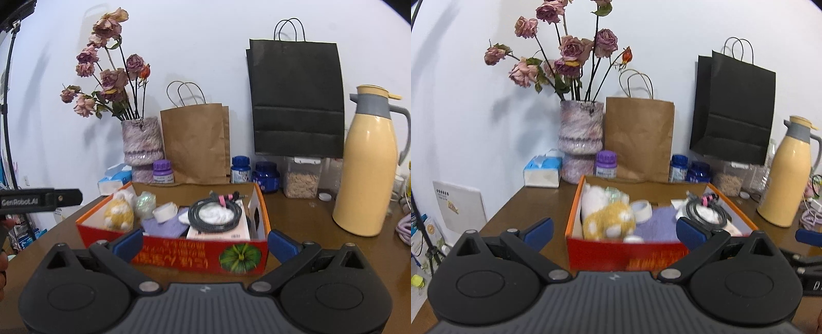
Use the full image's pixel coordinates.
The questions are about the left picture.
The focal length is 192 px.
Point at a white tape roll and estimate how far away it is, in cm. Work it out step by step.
Location: (166, 212)
Edges: (154, 218), (177, 206)
Size in the image = √((177 - 154)² + (218 - 206)²) = 26 px
Real size ≈ 5.4 cm
Depth = focal length · real size / size in the image = 192 · 5.4 / 26 = 39.9 cm
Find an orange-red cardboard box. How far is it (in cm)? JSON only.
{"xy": [180, 254], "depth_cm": 25.5}
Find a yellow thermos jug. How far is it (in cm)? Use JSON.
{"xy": [367, 167], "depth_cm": 26.5}
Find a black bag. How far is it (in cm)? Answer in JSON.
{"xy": [298, 100], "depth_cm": 40.6}
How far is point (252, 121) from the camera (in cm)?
55.6
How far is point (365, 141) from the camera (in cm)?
26.2
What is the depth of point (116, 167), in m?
0.601
